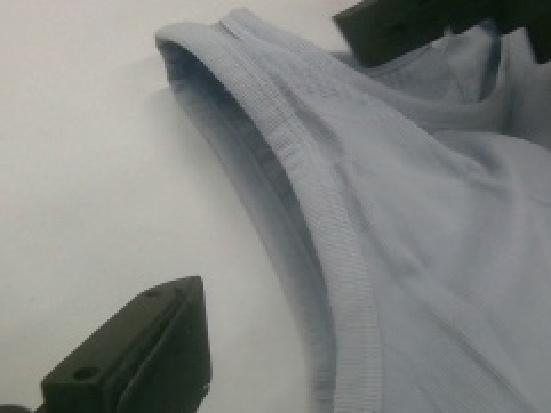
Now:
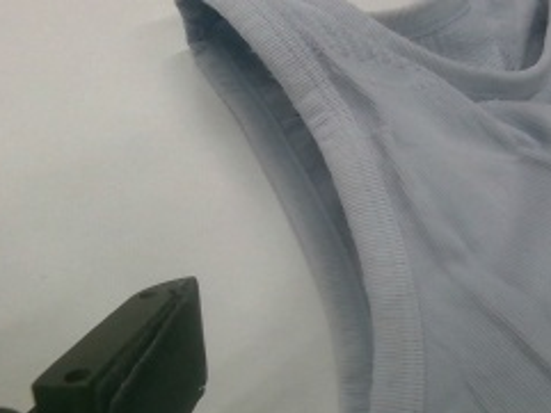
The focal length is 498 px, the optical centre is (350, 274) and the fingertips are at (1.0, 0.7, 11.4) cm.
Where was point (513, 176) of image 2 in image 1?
[463, 199]
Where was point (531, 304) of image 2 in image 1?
[477, 313]
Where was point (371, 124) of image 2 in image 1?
[334, 154]
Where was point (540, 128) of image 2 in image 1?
[488, 156]
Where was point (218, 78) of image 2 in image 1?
[196, 113]
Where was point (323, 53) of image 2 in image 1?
[290, 91]
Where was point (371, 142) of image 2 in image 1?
[334, 171]
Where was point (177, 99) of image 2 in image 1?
[159, 132]
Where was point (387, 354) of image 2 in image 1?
[349, 361]
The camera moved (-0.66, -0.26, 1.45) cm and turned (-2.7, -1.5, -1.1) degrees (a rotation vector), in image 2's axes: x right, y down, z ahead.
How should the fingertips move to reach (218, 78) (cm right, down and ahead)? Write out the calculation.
In image 1: (196, 113)
Lens distortion: small
Without the rotation = (196, 113) rotated by (2.7, 1.5, 1.1) degrees = (211, 85)
Shift in x = 211 - 218 = -7 px, too small to triangulate
Depth ≈ 20.3 cm
Right of the camera = (x - centre x) × depth / focal length = (218 - 350) × 20.3 / 498 = -5.4 cm
Down from the camera = (y - centre y) × depth / focal length = (78 - 274) × 20.3 / 498 = -8.0 cm
Offset = (right, down, depth) - fingertips = (-5.4, -8.0, 20.3) - (1.0, 0.7, 11.4) = (-6.4, -8.7, 8.9) cm
Would closing now pinch that exact spot? no
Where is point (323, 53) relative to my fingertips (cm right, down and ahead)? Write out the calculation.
In image 1: (290, 91)
Lens distortion: small
Without the rotation = (290, 91) rotated by (2.7, 1.5, 1.1) degrees = (306, 63)
Shift in x = 306 - 323 = -17 px
Pixels from centre = 306 - 350 = -44 px
Depth = (focal length × move right - pixels from centre × move ahead) / shift = (498 × (-0.66) - (-44) × 1.45) / (-17) = (-328.68 - (-63.8)) / (-17) = -264.88 / (-17) = 15.6 cm
Right of the camera = (x - centre x) × depth / focal length = (323 - 350) × 15.6 / 498 = -0.8 cm
Down from the camera = (y - centre y) × depth / focal length = (53 - 274) × 15.6 / 498 = -6.9 cm
Offset = (right, down, depth) - fingertips = (-0.8, -6.9, 15.6) - (1.0, 0.7, 11.4) = (-1.8, -7.6, 4.2) cm
Would closing now pinch that exact spot? no
